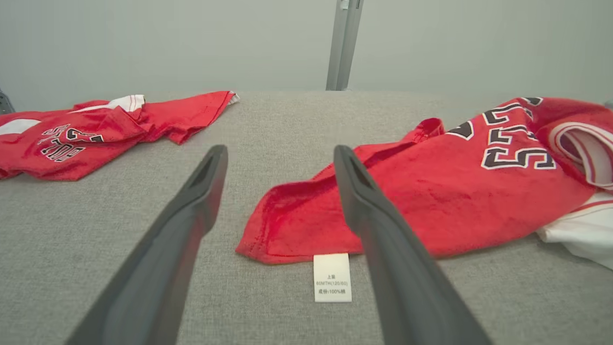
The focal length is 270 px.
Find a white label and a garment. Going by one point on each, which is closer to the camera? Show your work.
White label: at (331, 264), depth: about 19.4 cm
Garment: at (54, 144), depth: about 27.1 cm
Compare the depths: 19.4 < 27.1
Answer: white label
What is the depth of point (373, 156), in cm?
23.4
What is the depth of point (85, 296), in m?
0.18
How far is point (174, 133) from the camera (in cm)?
31.9
